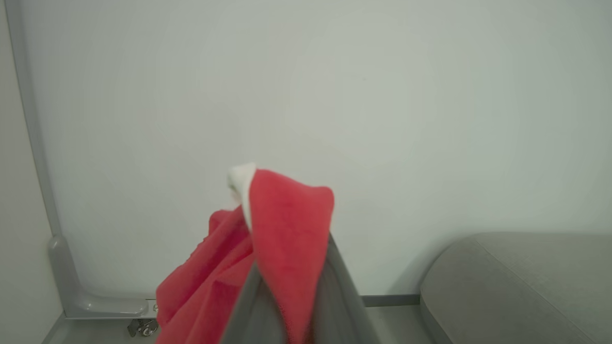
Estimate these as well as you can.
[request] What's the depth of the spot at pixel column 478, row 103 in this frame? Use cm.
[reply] 53.4 cm
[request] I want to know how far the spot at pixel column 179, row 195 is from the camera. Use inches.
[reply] 19.2 in
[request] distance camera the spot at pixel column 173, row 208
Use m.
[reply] 0.498 m
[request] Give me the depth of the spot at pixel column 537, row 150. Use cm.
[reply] 62.4 cm
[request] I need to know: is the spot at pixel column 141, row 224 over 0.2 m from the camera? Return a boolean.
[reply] True
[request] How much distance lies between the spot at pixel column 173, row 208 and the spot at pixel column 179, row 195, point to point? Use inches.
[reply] 1.3 in
